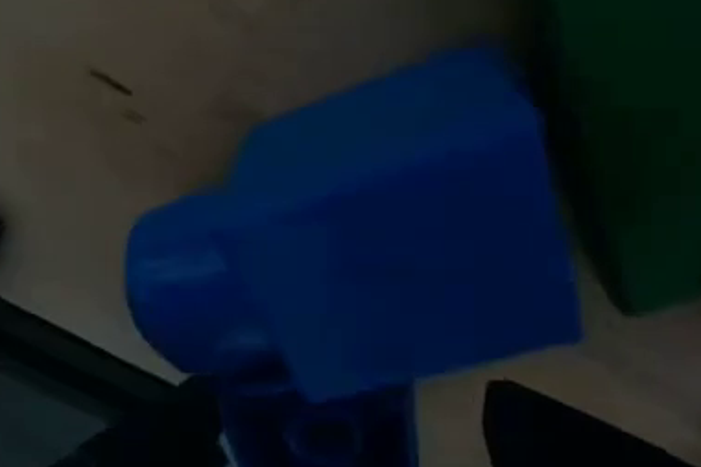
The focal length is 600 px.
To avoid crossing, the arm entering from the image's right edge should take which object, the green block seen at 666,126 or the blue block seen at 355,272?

the green block

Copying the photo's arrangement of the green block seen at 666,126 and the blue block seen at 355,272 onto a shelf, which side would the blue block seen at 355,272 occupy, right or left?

left

